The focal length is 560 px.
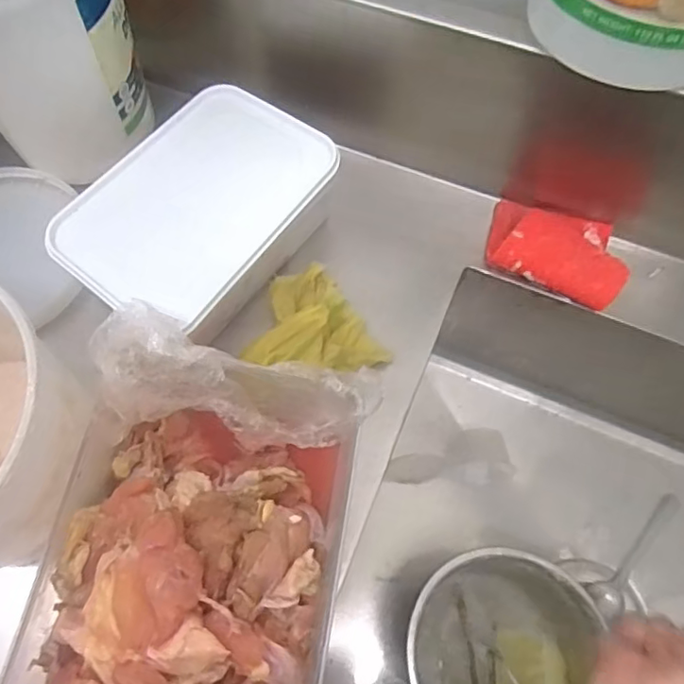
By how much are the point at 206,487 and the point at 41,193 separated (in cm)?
34.0

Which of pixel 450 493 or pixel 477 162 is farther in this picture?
pixel 450 493

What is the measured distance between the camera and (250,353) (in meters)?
0.431

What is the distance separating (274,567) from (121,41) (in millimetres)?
411

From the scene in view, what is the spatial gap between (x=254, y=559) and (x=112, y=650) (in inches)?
3.39

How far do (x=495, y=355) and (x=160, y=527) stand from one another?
424 millimetres

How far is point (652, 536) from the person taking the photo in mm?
631

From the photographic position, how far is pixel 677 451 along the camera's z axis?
0.661 metres

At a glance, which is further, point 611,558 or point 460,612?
point 611,558

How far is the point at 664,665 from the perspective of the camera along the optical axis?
1.235 feet

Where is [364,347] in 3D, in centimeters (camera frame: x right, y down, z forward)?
(1.6, 0.4, 46.7)

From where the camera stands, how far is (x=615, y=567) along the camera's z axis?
619mm

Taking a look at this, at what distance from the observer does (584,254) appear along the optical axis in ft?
1.635

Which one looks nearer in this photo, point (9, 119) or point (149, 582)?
point (149, 582)

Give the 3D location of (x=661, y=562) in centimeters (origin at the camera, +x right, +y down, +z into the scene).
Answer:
(33.0, 23.0, 62.8)

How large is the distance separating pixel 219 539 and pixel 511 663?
1.211 feet

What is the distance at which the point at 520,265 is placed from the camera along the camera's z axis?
48.6 cm

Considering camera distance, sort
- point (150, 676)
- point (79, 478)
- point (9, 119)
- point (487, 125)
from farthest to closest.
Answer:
point (487, 125)
point (9, 119)
point (79, 478)
point (150, 676)

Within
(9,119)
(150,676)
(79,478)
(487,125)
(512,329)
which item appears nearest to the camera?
(150,676)

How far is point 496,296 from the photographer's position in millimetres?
594

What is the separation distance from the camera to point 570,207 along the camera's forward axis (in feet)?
1.719

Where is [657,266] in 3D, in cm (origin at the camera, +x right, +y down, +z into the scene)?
(27.4, -6.7, 52.0)

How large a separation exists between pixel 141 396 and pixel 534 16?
14.89 inches
